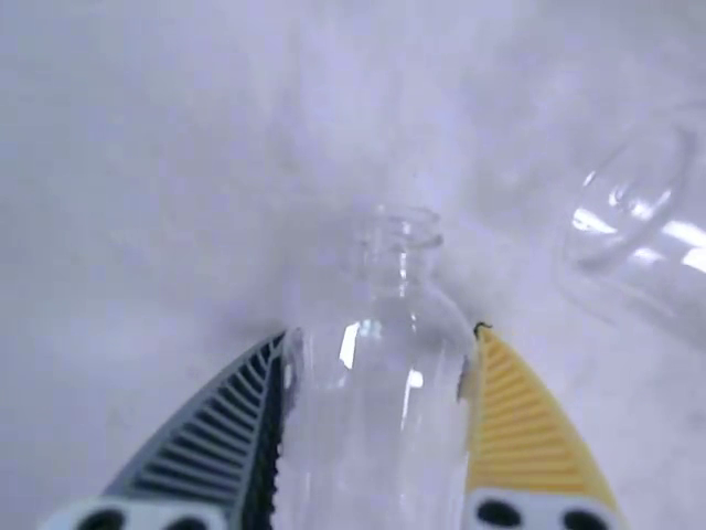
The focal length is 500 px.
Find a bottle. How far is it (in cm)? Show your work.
Location: (378, 352)
Endpoints: (285, 365), (465, 376)
Span in the image = sqrt((465 - 285)^2 + (376 - 365)^2) = 180 px
Real span: about 4.7 cm
Depth = focal length * real span / span in the image = 500 * 4.7 / 180 = 13.1 cm
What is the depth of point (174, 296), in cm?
12.6
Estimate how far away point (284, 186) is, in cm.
11.8
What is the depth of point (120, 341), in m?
0.129
